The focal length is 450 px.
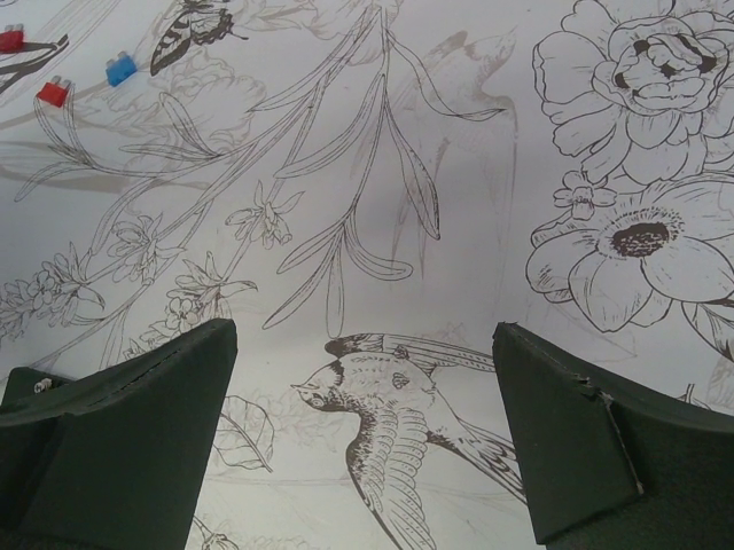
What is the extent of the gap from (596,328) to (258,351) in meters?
0.161

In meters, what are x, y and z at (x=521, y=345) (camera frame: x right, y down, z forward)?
(0.042, 0.019, 0.125)

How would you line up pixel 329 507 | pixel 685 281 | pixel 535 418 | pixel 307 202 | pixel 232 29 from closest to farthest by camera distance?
1. pixel 535 418
2. pixel 685 281
3. pixel 329 507
4. pixel 307 202
5. pixel 232 29

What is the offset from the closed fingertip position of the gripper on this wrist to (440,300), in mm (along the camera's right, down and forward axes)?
(39, -7, 64)

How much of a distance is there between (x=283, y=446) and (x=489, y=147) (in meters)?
0.178

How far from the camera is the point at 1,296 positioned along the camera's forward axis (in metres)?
0.279

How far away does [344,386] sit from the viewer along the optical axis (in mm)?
218

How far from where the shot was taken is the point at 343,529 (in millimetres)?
207

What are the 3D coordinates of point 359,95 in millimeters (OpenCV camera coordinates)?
(-6, -98, 241)

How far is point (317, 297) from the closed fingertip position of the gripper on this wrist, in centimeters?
8.3

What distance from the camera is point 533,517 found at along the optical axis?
114mm

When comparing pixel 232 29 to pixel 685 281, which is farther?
pixel 232 29

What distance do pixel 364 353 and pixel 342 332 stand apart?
0.015 meters

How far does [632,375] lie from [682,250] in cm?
5.8

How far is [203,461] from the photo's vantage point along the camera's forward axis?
0.122m

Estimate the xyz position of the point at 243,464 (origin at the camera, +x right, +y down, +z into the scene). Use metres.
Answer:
(-0.063, 0.094, 0.224)

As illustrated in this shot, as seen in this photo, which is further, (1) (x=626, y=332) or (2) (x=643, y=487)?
(1) (x=626, y=332)

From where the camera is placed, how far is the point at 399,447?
20.7 cm

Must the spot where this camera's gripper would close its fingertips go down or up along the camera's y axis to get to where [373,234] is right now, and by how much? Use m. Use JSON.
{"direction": "up", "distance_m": 0.040}

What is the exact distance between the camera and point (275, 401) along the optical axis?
225 mm

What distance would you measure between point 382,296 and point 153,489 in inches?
5.57

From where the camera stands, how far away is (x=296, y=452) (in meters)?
0.218

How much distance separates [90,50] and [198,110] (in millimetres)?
102

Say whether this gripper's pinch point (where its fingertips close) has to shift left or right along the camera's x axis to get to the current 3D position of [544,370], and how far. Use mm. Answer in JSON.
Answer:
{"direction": "right", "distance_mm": 47}

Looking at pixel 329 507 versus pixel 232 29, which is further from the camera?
pixel 232 29

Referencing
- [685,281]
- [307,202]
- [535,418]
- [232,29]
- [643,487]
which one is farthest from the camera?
[232,29]

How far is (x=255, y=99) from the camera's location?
0.257 meters
